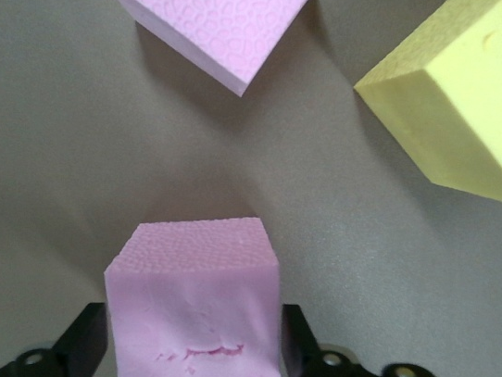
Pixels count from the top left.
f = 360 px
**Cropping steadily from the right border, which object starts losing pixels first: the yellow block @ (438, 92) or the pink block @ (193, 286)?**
the yellow block

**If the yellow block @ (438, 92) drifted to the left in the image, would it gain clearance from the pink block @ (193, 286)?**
no

